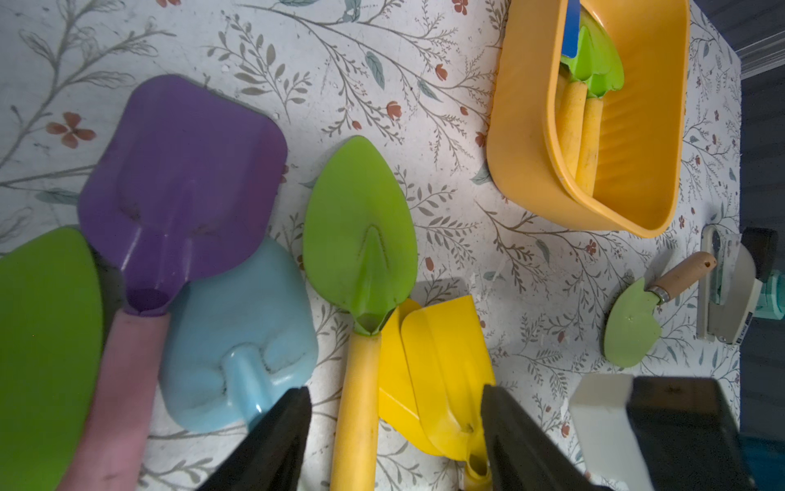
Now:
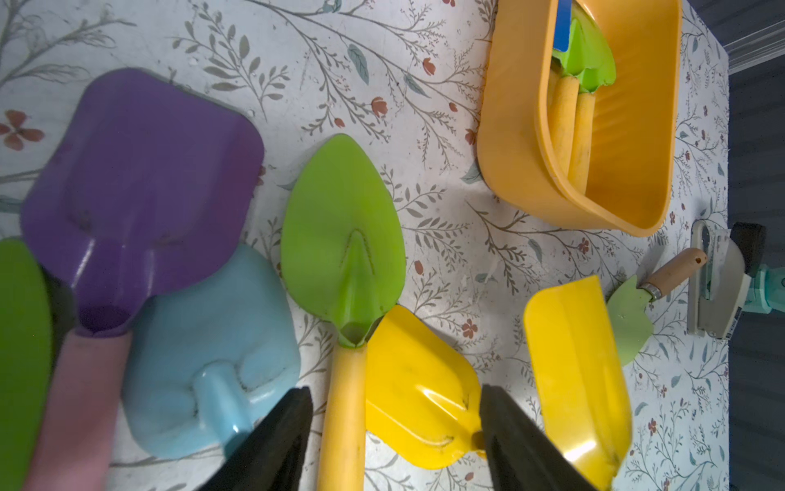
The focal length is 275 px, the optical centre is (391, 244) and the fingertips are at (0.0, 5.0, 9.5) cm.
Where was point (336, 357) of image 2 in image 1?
[352, 344]
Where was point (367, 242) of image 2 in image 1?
[382, 237]
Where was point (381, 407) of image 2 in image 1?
[393, 395]
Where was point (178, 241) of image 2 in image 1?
[212, 231]
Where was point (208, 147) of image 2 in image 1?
[238, 146]
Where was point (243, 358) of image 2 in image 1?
[267, 342]
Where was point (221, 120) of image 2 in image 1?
[249, 122]
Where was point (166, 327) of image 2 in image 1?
[199, 310]
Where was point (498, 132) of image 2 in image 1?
[507, 134]
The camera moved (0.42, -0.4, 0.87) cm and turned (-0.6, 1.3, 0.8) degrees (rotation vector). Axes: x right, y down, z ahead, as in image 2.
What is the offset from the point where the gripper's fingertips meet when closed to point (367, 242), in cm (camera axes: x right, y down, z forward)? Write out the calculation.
Match in image 1: (382, 237)
Lens distortion: small
With the camera's turn undone = (382, 237) rotated by (0.6, -1.3, -0.8) degrees = (376, 234)
Shift in x = 376 - 367 = 9 px, too small to triangulate
Estimated depth ~ 14.8 cm
Right of the camera = (x - centre x) * depth / focal length = (367 - 391) * 14.8 / 275 = -1.3 cm
Down from the camera = (y - centre y) * depth / focal length = (242 - 244) * 14.8 / 275 = -0.1 cm
From the fingertips = (right, down, depth) - fingertips = (-1.3, -0.1, 14.8) - (0.0, 5.0, 9.5) = (-1.3, -5.1, 5.3) cm
Between the fingers? no
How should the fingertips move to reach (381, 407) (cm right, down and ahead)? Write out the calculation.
Match in image 1: (393, 395)
Lens distortion: small
With the camera's turn undone = (393, 395) rotated by (0.6, -1.3, -0.8) degrees = (389, 391)
Shift in y = 391 - 407 = -16 px
Pixels from centre = 391 - 244 = 147 px
Depth = (focal length * move down - pixels from centre * move ahead) / shift = (275 * (-0.4) - 147 * 0.87) / (-16) = (-110 - 127.89) / (-16) = -237.89 / (-16) = 14.9 cm
Right of the camera ~ -0.5 cm
Down from the camera ~ 8.2 cm
From the fingertips = (right, down, depth) - fingertips = (-0.5, 8.2, 14.9) - (0.0, 5.0, 9.5) = (-0.5, 3.2, 5.4) cm
Between the fingers? no
